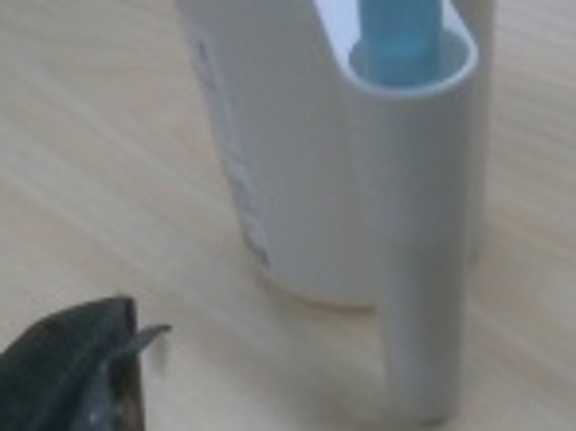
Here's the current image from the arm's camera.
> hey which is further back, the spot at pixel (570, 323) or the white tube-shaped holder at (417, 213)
The spot at pixel (570, 323) is farther.
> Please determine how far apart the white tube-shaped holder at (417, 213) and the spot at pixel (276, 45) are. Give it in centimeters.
Best guess: 4.9 centimeters.
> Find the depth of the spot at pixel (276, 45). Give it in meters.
0.173 meters or so.
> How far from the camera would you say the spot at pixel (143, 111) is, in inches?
It's 12.4 inches away.
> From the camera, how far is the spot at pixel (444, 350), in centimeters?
17.6 centimeters or so.
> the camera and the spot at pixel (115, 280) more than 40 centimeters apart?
no
